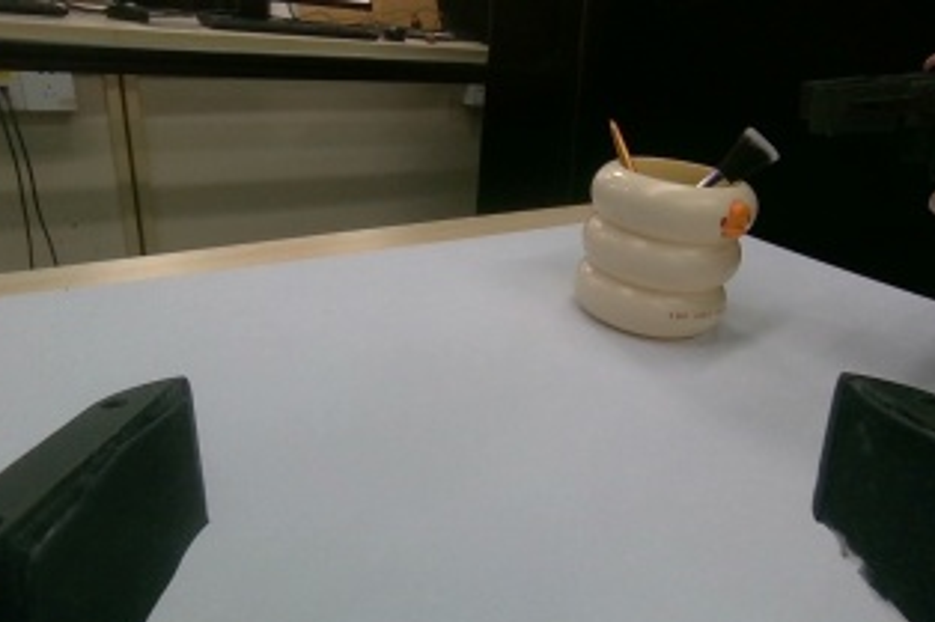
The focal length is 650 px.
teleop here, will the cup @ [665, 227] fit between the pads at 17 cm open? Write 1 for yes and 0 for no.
1

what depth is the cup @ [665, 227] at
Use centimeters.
About 37.9 cm.

